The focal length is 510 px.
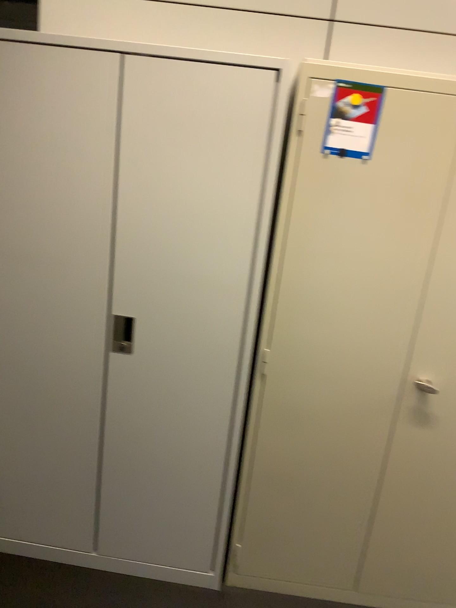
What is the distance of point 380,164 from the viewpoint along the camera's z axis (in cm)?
152

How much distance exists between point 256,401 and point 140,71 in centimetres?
112

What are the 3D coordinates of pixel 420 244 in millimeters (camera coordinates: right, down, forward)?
(601, -164, 1576)

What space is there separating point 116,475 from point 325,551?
2.73ft

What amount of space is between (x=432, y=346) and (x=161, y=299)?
2.96ft

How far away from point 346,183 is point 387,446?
916mm

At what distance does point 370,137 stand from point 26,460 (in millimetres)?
1653

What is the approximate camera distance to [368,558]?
189 centimetres

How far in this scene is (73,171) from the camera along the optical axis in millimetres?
1602

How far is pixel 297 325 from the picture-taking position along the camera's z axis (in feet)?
5.52

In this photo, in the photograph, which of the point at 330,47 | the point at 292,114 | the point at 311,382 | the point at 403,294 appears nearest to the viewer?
the point at 292,114

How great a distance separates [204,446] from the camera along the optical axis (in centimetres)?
180

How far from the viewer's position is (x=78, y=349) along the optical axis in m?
1.76

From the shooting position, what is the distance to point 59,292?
5.62ft

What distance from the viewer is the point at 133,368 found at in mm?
1751

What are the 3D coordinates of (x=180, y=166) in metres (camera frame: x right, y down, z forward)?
(-0.14, -0.40, 1.56)

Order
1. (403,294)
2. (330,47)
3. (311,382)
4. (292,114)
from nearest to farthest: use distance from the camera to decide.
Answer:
1. (292,114)
2. (403,294)
3. (311,382)
4. (330,47)

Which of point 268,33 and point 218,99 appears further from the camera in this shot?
point 268,33

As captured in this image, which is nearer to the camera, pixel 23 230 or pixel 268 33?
pixel 23 230

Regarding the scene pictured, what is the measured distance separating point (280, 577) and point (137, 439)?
0.78 meters

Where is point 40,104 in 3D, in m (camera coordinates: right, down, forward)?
(-0.58, -0.59, 1.56)

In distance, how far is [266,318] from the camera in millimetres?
1685
